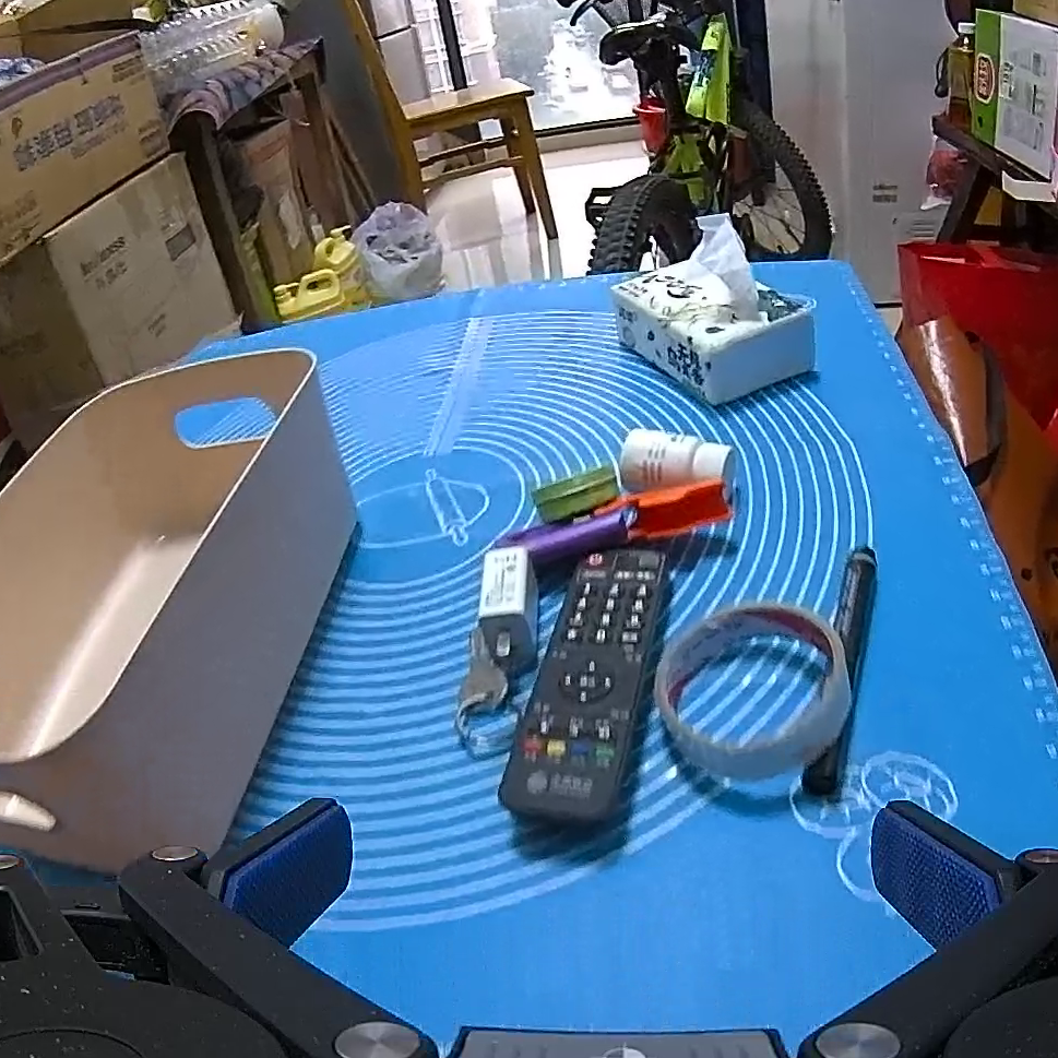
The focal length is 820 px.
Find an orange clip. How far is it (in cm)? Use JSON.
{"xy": [680, 510], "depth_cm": 43.2}
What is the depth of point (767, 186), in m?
1.61
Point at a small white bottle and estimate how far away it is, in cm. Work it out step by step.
Pixel: (675, 458)
Endpoints: (617, 460), (729, 460)
Apparent size = 729 − 617 = 112 px
Actual size ≈ 6.4 cm
Distance from the camera = focal length × actual size ÷ apparent size = 820 × 6.4 ÷ 112 = 46.9 cm
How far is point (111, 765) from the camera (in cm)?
26.5
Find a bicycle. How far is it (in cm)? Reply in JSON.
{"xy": [700, 150], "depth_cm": 102.2}
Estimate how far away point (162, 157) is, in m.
1.02
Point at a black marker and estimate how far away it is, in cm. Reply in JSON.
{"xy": [850, 668], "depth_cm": 36.1}
